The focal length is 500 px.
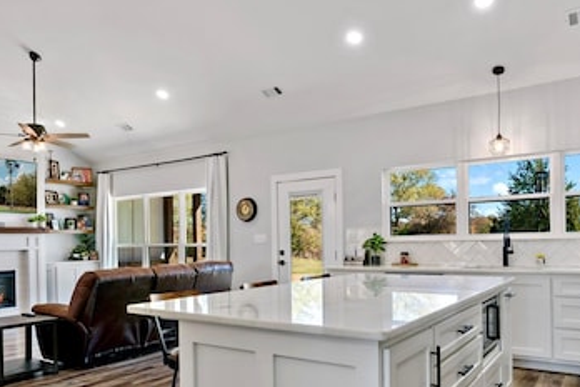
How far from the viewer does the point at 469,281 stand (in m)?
3.27

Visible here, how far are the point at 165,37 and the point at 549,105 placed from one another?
392cm

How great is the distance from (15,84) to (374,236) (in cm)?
561

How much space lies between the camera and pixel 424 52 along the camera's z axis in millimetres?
4983

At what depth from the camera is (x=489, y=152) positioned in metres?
5.39

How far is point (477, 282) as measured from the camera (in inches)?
123

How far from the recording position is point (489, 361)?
2800 millimetres

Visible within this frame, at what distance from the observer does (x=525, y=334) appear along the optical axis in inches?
178

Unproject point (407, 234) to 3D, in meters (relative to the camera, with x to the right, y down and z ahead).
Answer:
(1.35, 0.49, 5.87)

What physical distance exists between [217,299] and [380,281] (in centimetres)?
134

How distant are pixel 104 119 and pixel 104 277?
3808 mm

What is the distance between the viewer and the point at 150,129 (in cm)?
753

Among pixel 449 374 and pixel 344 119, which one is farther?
pixel 344 119

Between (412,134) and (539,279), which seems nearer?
(539,279)

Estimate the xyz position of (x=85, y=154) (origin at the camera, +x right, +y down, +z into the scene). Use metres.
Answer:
(-3.68, -0.69, 8.89)

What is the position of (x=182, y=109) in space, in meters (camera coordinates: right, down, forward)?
(-1.46, -1.12, 6.82)

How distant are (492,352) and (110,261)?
7.20 m

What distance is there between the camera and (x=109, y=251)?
8671 millimetres

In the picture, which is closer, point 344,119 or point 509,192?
point 509,192

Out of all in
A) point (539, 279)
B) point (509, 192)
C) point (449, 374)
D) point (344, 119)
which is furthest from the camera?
point (344, 119)

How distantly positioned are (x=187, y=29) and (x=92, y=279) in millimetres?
2689

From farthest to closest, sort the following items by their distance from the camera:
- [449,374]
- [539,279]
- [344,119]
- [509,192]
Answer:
[344,119]
[509,192]
[539,279]
[449,374]

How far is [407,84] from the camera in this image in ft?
18.1
